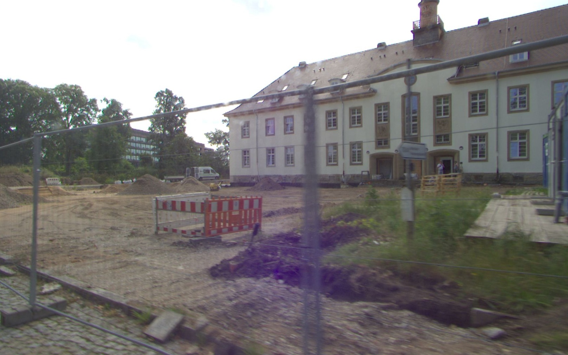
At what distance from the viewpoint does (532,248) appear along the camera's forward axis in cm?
460

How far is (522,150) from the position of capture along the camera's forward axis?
30469 mm

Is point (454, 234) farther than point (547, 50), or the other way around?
point (454, 234)

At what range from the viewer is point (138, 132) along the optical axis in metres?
2.79

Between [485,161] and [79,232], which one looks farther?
[485,161]

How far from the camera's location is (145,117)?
109 inches

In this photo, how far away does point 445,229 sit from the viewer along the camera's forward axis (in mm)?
5626

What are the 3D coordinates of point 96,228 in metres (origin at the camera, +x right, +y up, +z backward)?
(-6.74, -1.77, -12.13)

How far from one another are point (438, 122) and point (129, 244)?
106ft

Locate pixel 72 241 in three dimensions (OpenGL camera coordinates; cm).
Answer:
(-580, -168, -927)

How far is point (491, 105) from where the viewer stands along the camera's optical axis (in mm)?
31538

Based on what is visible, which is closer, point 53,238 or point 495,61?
point 495,61

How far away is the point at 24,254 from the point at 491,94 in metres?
35.2

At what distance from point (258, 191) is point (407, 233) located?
2776cm

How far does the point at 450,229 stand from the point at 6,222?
16.2m

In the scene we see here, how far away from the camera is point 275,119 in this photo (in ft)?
147

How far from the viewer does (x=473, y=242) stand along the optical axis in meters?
5.20

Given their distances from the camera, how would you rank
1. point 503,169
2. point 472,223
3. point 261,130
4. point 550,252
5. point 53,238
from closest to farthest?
point 550,252 < point 472,223 < point 53,238 < point 503,169 < point 261,130

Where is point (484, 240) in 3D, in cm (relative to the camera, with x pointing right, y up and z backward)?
(272, -82, -483)

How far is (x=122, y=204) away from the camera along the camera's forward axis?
21.4 meters

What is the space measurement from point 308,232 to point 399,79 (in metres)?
5.80

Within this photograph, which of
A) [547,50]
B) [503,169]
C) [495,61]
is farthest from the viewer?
[503,169]

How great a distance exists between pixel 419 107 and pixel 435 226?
32.0 metres
